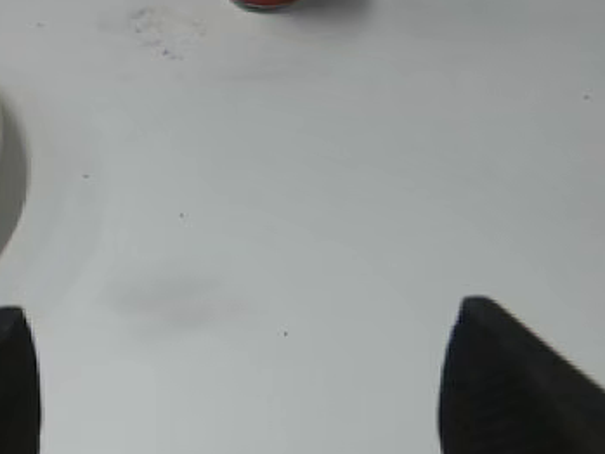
(1) how far between the spot at pixel [219, 402] and the spot at pixel [543, 352]
Measure in cm. Use a full sentence.
Solution: The spot at pixel [543, 352] lies at a distance from the spot at pixel [219, 402] of about 26.7 cm.
(2) Under 23 cm from the camera, the spot at pixel [581, 265]?
Solution: nope
(3) What depth would a depth sensor at the camera report for the spot at pixel [481, 87]? Measure in cm. Use a full sentence.
Solution: The camera sees the spot at pixel [481, 87] at a depth of 46.3 cm.
(4) Give the 3D distance separating the spot at pixel [481, 87] and the spot at pixel [49, 33]. Measure in cm. Use a full sentence.
Solution: From the spot at pixel [481, 87] to the spot at pixel [49, 33] it is 24.9 cm.
(5) Estimate, in the real 3D scene, the distance from the spot at pixel [78, 139] to the spot at pixel [101, 111]. Measure in cm. Use a full sentence.
Solution: From the spot at pixel [78, 139] to the spot at pixel [101, 111] it is 2.2 cm.
(6) What depth would a depth sensor at the camera report for the spot at pixel [543, 352]? Measure in cm. Use a full sentence.
Solution: Relative to the camera, the spot at pixel [543, 352] sits at a depth of 10.4 cm.
(7) For this photo, is the spot at pixel [219, 402] or the spot at pixel [78, 139] closer to the camera? Use a full sentence.
Solution: Of the spot at pixel [78, 139] and the spot at pixel [219, 402], the one nearer the lens is the spot at pixel [219, 402].
